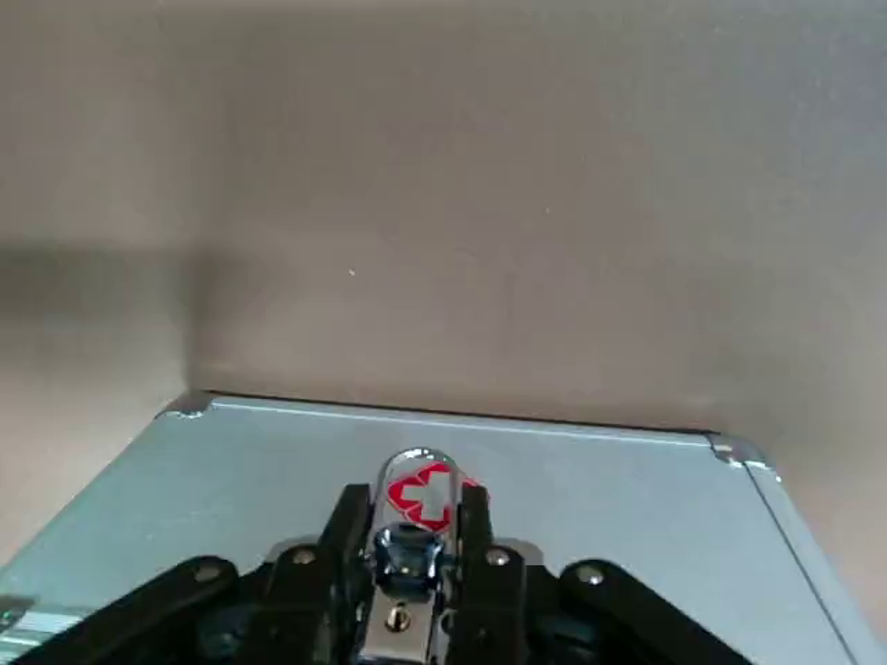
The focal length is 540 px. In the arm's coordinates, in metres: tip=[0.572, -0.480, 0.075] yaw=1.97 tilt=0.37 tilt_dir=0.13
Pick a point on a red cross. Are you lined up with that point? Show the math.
Red cross: pixel (423, 493)
Going straight down, the gripper lands at: (418, 508)
Error right in the picture: about 0.001 m
Error up in the picture: about -0.001 m
Picture right, in the arm's axes = (cos(yaw), sin(yaw)) = (cos(1.97), sin(1.97)) = (-0.389, 0.921)
Picture up, in the arm's axes = (-sin(yaw), cos(yaw)) = (-0.921, -0.389)
Move = error right * picture right + error up * picture up = 0.001 * (-0.389, 0.921) + (-0.001) * (-0.921, -0.389) = (0.001, 0.001) m
New position = tip + move = (0.572, -0.480) + (0.001, 0.001) = (0.573, -0.479) m
Distance to move = sqrt(0.001^2 + 0.001^2) = 0.001 m
Lined up (within 0.02 m)? 0.001 < 0.02, so yes
